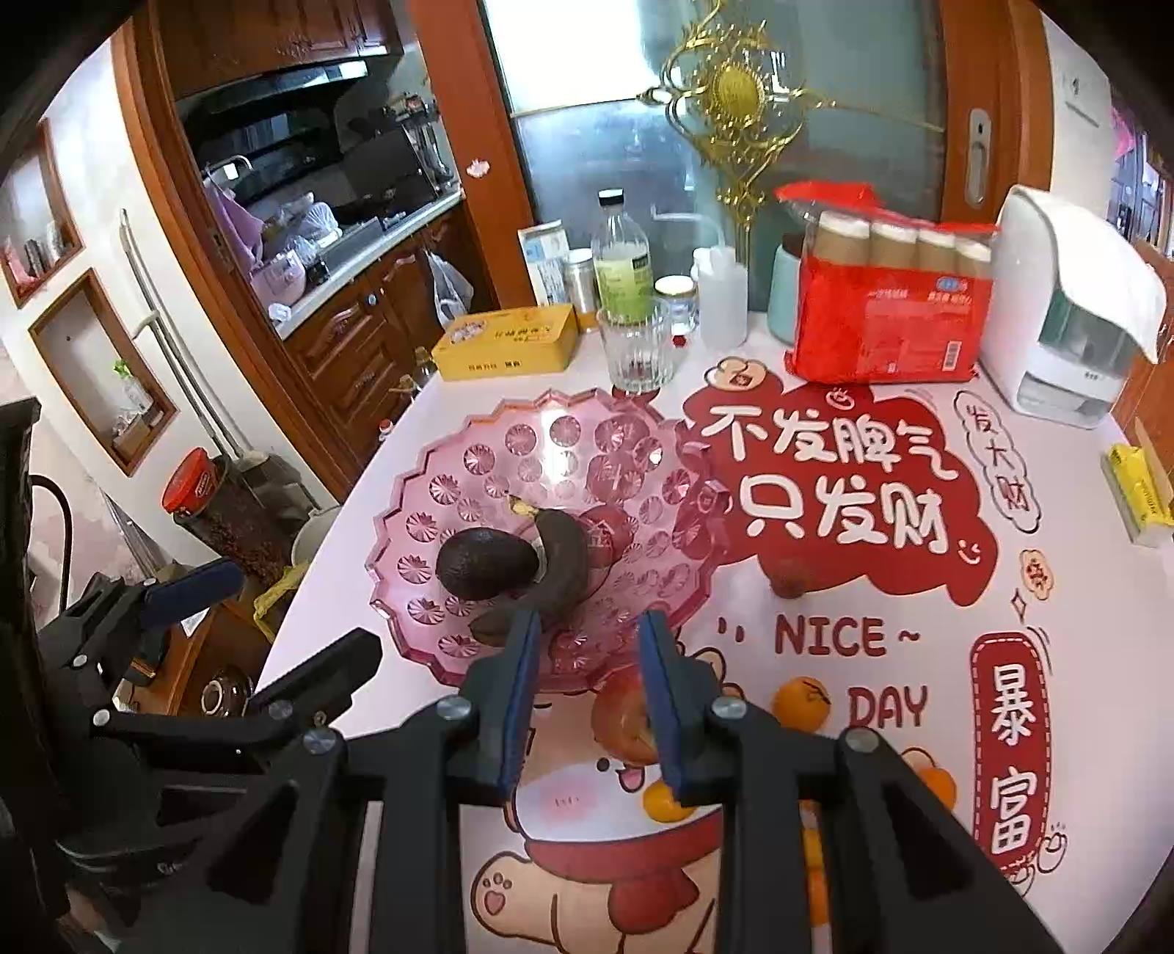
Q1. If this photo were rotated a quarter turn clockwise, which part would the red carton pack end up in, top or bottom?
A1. Bottom

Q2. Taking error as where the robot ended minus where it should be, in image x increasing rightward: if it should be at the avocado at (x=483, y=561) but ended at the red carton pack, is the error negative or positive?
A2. Positive

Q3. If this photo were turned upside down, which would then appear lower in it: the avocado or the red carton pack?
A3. The red carton pack

